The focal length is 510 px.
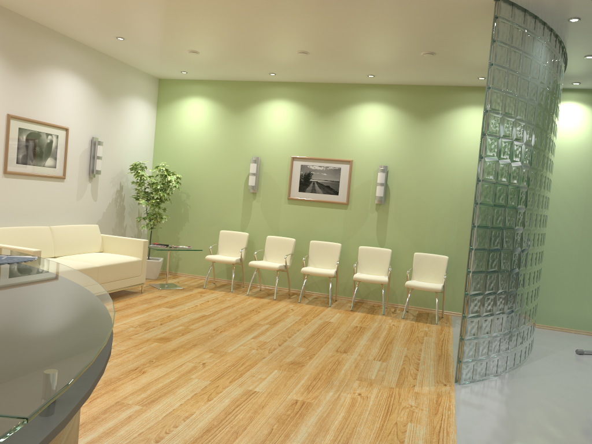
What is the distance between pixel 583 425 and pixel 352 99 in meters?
5.46

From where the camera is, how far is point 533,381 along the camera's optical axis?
15.7 ft

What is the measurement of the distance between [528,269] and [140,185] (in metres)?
5.68

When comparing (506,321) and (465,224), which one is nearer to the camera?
(506,321)

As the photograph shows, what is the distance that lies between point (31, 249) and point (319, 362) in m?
3.12

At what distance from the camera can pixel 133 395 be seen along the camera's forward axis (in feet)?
12.0

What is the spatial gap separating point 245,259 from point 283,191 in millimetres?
1301

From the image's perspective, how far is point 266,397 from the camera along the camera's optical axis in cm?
384

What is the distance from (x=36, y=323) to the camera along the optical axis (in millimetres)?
1257

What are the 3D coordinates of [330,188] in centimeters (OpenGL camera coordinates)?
(55, 53, -803)

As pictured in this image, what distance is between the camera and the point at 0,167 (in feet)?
19.5

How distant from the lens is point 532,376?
16.3ft

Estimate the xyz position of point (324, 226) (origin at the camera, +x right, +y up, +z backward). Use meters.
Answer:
(0.44, -0.07, -8.07)

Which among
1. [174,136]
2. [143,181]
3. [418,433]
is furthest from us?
[174,136]

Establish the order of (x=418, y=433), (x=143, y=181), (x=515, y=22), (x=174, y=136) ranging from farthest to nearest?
(x=174, y=136) → (x=143, y=181) → (x=515, y=22) → (x=418, y=433)

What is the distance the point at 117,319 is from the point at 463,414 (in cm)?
369

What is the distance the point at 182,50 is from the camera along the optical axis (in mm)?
6884

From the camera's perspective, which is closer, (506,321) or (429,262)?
(506,321)

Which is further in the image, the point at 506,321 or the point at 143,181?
the point at 143,181

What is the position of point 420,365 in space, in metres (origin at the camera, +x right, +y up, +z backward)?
(1.21, -1.39, -4.97)

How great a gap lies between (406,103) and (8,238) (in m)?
5.60

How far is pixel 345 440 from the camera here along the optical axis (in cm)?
326

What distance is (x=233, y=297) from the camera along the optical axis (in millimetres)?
7410
